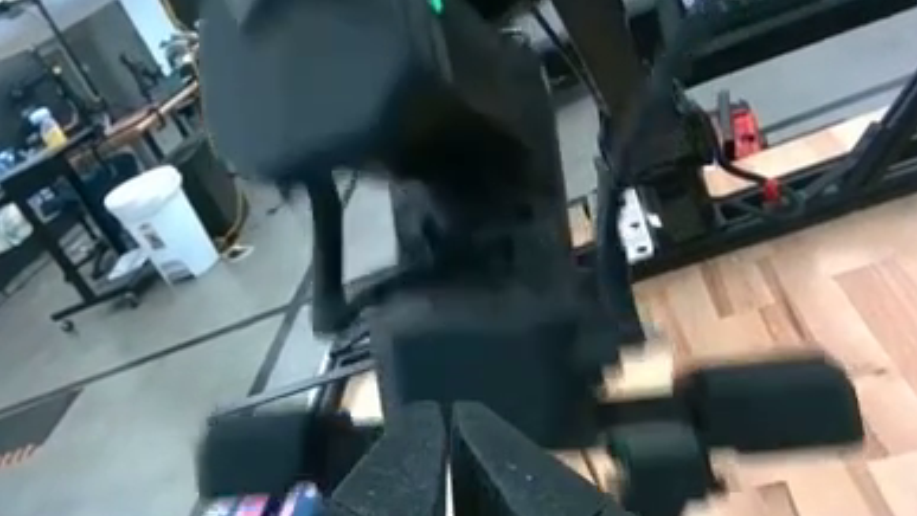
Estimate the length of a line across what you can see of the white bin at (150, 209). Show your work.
True span ~ 64.5 cm
Edge pixels: (135, 176), (186, 278)
Apparent span = sqrt((186 - 135)**2 + (278 - 176)**2) = 114 px
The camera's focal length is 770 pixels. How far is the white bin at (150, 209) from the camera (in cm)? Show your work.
Distance from the camera = focal length * true span / apparent span = 770 * 64.5 / 114 = 435.7 cm
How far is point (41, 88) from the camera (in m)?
4.22
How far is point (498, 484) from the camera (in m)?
0.08
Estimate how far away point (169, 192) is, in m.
4.30
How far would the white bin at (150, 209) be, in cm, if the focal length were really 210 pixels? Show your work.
Distance from the camera = focal length * true span / apparent span = 210 * 64.5 / 114 = 118.8 cm
